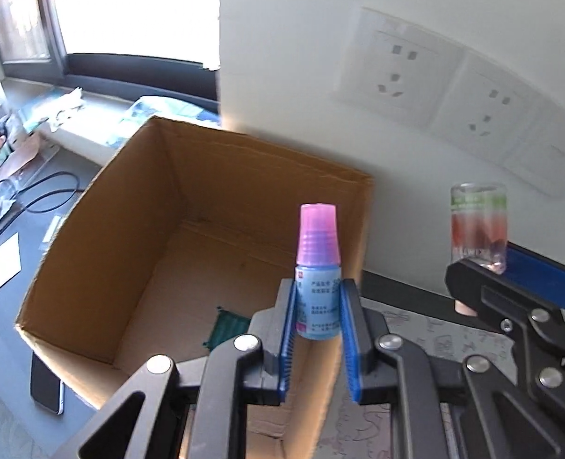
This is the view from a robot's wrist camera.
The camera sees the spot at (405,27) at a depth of 168mm.
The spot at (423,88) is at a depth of 203mm.
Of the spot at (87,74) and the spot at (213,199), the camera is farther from the spot at (87,74).
